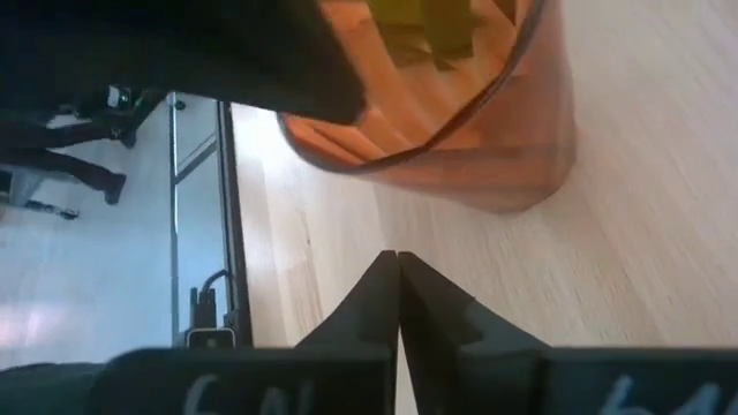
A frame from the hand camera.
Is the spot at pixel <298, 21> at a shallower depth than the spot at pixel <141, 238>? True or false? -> True.
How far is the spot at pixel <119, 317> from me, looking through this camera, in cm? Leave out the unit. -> 240
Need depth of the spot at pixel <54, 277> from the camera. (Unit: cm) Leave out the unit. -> 320
